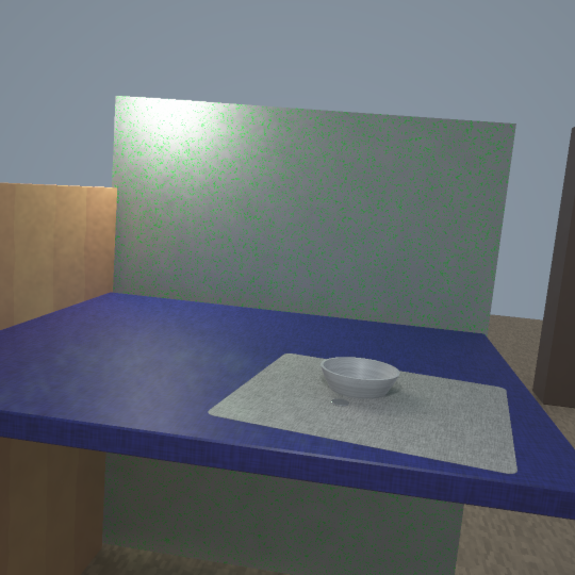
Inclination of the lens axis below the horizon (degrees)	9
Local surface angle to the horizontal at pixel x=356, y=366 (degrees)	64
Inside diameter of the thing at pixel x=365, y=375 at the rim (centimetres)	10
